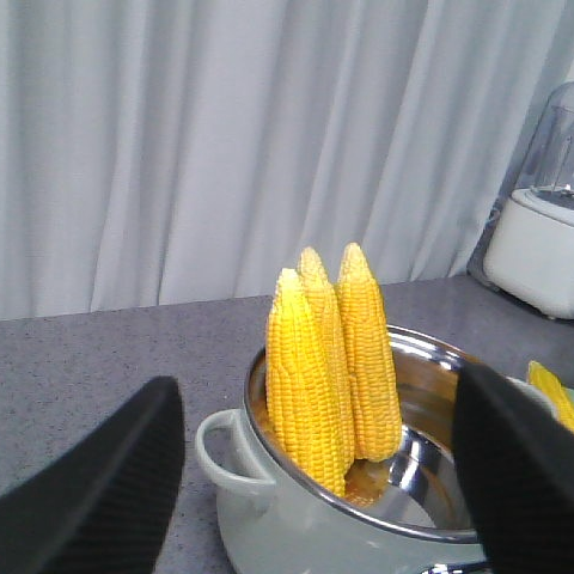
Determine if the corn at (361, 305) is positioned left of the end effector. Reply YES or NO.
NO

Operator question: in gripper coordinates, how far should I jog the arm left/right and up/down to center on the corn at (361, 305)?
The gripper should go 4.3 cm to the right and 14.2 cm down.

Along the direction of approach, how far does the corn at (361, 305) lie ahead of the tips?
It's 34.2 cm.

